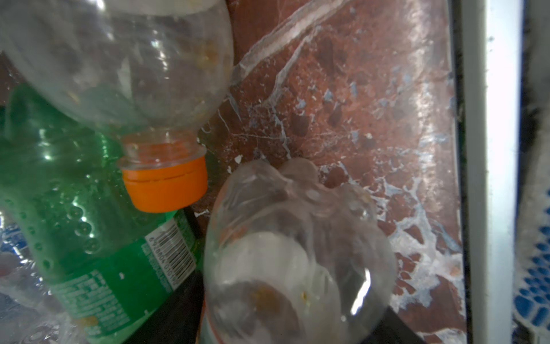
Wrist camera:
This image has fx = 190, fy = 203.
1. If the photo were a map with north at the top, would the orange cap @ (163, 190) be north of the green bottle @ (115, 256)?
yes
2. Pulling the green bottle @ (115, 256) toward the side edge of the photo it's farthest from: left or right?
right
